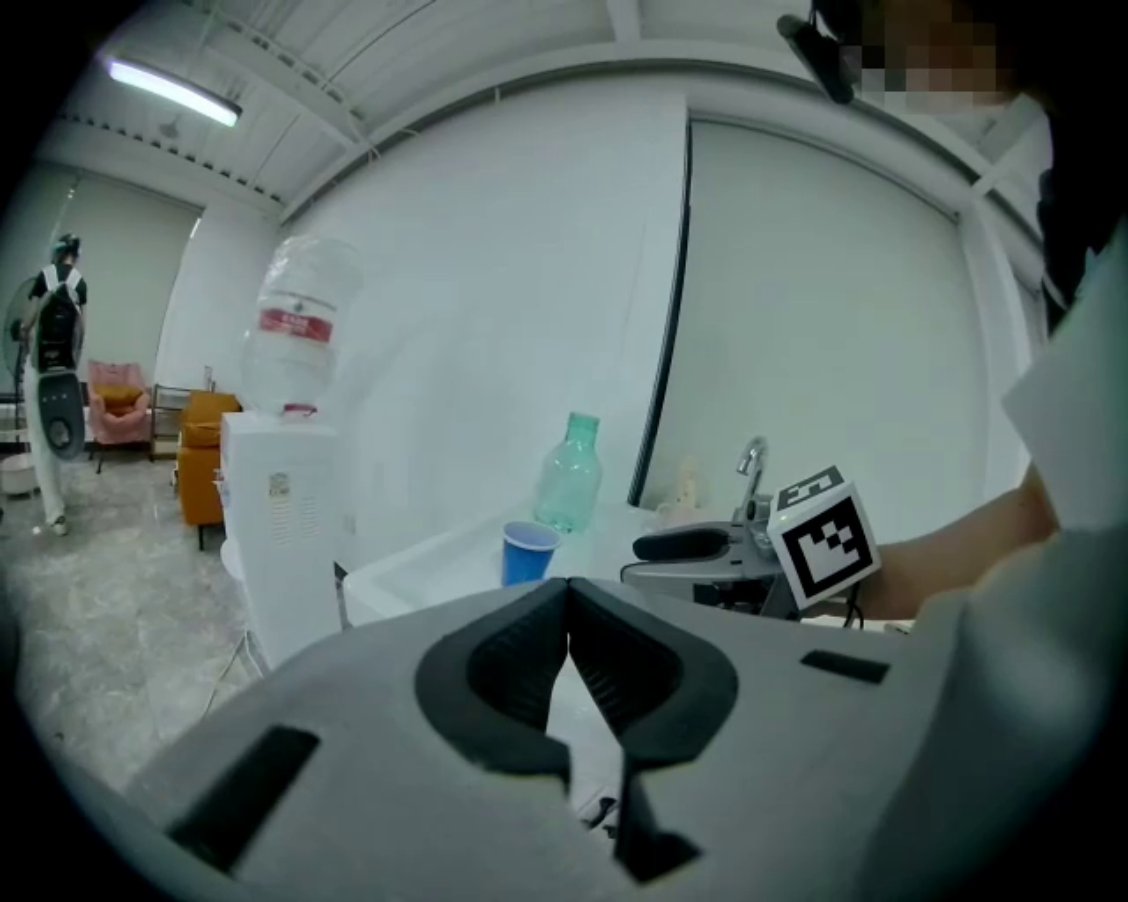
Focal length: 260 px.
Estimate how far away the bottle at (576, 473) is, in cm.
51.5
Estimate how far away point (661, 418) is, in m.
0.733
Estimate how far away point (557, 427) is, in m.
0.684
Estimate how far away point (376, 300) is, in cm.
92.9
